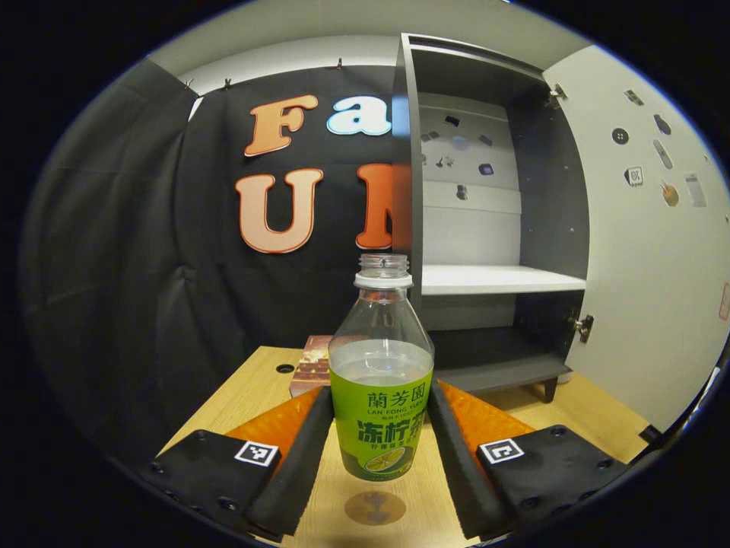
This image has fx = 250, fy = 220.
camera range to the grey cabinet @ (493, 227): 587 mm.
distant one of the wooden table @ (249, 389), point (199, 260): Point (199, 260).
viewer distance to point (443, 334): 559 mm.
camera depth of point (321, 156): 715 mm.
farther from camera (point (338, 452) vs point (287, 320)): Point (287, 320).
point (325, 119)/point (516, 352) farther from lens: Point (325, 119).
